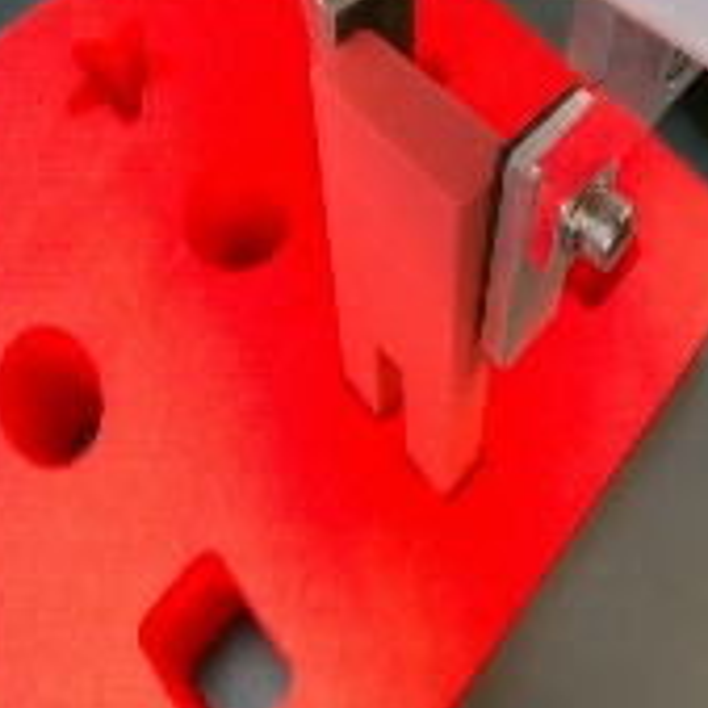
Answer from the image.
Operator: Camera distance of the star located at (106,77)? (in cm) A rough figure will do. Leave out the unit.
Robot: 25
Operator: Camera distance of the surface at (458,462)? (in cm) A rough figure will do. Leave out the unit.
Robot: 16
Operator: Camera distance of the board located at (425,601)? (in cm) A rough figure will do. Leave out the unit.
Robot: 16
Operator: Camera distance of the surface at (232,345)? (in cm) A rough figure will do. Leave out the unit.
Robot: 19
